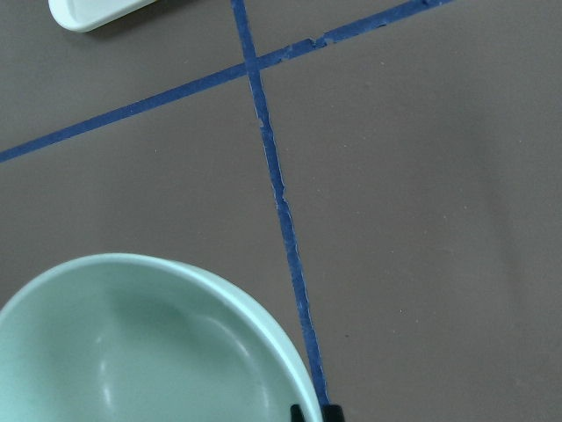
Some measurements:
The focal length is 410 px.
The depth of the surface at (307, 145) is 302 mm.
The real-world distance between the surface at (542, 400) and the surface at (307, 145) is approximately 229 mm.
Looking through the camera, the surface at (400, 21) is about 280 mm away.
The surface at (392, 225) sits 285 mm from the camera.
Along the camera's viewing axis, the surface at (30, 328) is 182 mm out.
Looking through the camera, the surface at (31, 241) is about 389 mm away.
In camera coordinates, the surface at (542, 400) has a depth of 259 mm.
